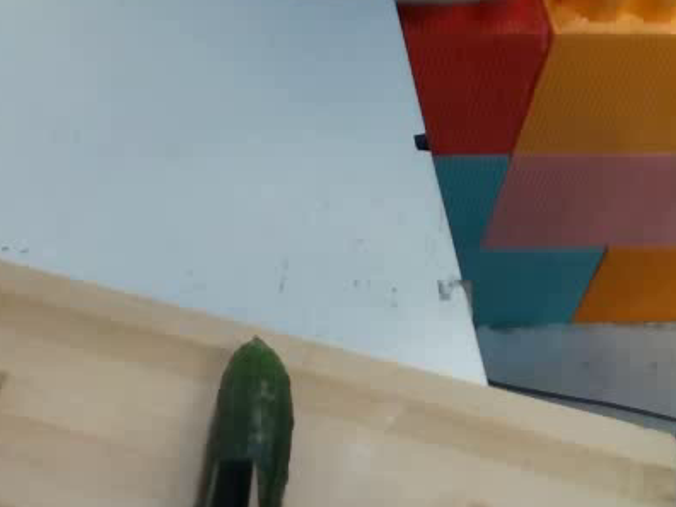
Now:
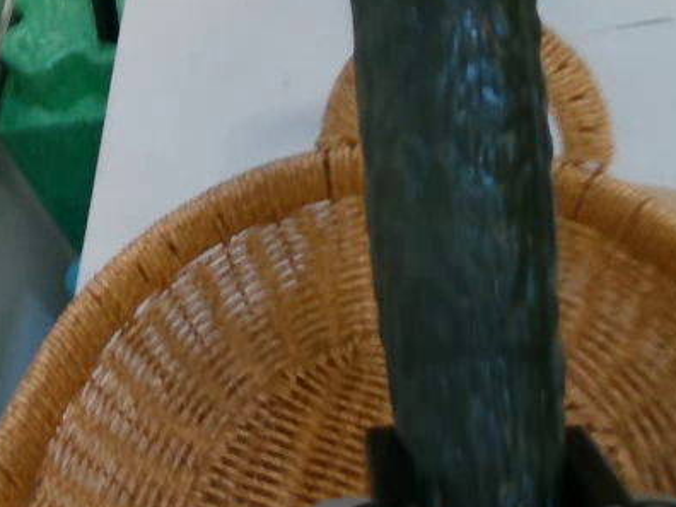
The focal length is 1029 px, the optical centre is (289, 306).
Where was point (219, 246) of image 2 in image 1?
out of view
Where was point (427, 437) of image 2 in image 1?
out of view
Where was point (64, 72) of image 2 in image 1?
out of view
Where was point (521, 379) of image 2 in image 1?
out of view
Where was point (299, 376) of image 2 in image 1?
out of view
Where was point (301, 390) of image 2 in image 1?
out of view
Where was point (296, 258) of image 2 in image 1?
out of view
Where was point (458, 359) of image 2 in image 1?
out of view
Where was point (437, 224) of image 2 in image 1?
out of view
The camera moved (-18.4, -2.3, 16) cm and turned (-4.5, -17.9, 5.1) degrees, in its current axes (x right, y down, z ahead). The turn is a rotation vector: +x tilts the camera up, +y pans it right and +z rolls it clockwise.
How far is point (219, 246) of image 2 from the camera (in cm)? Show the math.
Same point in image 1: out of view, so can't triangulate
Depth ≈ 46.5 cm
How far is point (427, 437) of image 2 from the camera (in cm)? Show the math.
Same point in image 1: out of view, so can't triangulate
Depth ≈ 15.5 cm
